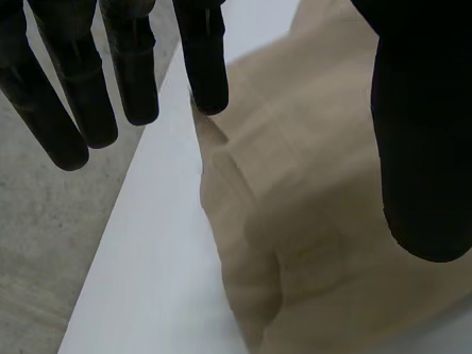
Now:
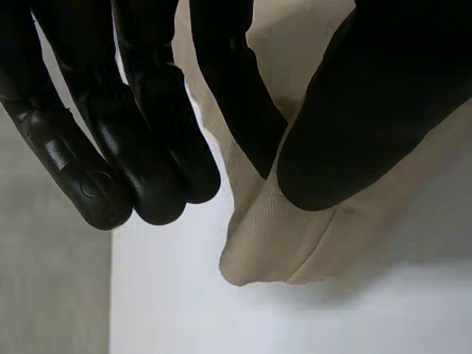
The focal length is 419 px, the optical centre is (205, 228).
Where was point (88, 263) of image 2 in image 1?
[31, 352]
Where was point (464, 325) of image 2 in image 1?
out of view
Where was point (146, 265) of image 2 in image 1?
out of view
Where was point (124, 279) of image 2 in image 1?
out of view
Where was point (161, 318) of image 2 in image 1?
out of view
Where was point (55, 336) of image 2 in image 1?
out of view
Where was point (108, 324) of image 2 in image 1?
out of view
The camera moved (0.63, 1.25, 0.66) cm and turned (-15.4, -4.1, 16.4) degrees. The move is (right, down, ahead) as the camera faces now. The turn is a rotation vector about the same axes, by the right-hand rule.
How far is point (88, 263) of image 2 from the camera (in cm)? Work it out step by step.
Match in image 1: (31, 352)
Lens distortion: small
Without the rotation = (31, 352) rotated by (15.4, 4.1, -16.4) degrees = (96, 272)
Shift in y = 272 - 263 = 9 px, too small to triangulate
Estimated depth ~ 48.9 cm
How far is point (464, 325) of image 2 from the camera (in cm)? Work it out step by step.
Match in image 1: out of view, so can't triangulate
Estimated depth ~ 13.2 cm
